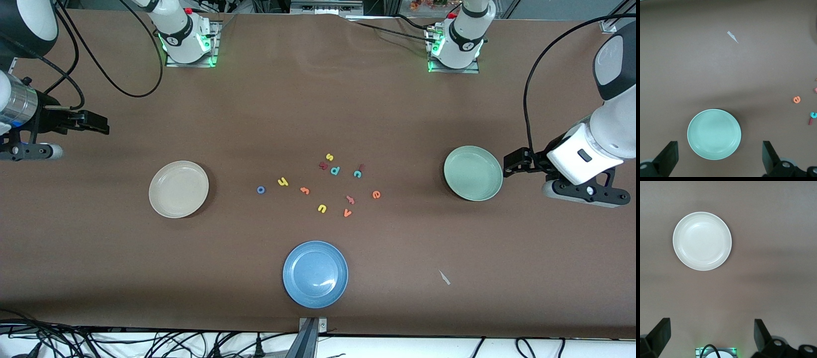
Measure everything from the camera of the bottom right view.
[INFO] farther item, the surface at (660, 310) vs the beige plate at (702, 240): the surface at (660, 310)
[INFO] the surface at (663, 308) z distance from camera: 23.0 in
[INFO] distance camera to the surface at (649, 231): 19.0 in
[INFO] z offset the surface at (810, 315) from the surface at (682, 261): 5.3 in
